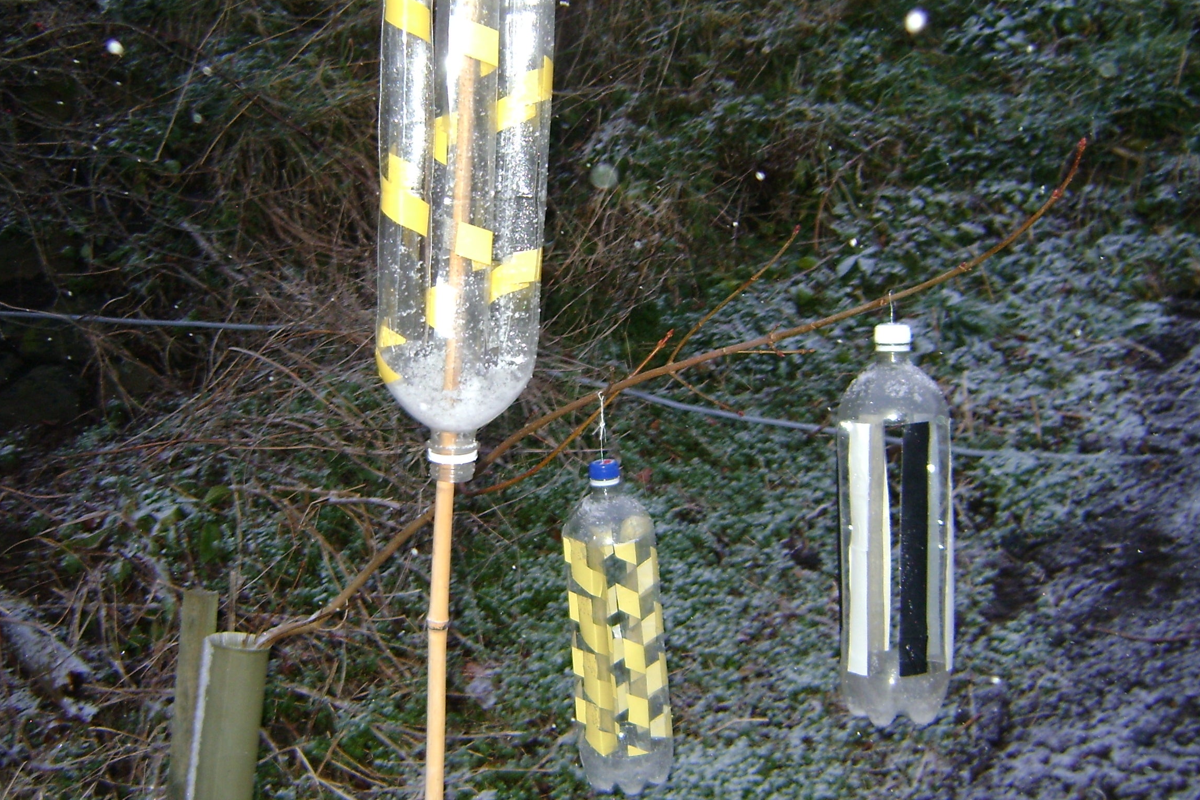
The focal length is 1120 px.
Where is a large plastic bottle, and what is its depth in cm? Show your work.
Position in the image: (893, 538)
Edges: (890, 324), (893, 718)
Span in the image = sqrt((893 - 890)^2 + (718 - 324)^2) = 394 px
True span ≈ 33.6 cm
Distance from the camera = focal length * true span / span in the image = 1120 * 33.6 / 394 = 95.5 cm
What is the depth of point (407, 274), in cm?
85.1
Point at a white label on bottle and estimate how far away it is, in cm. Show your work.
Position in the image: (857, 545)
Edges: (857, 673), (860, 423)
Span in the image = sqrt((860 - 857)^2 + (673 - 423)^2) = 250 px
True span ≈ 21.3 cm
Distance from the camera = focal length * true span / span in the image = 1120 * 21.3 / 250 = 95.4 cm
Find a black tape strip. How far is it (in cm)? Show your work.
Position in the image: (916, 549)
Edges: (913, 671), (916, 425)
Span in the image = sqrt((916 - 913)^2 + (671 - 425)^2) = 246 px
True span ≈ 20.3 cm
Distance from the camera = focal length * true span / span in the image = 1120 * 20.3 / 246 = 92.4 cm
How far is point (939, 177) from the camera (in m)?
1.134
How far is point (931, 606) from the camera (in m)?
0.938
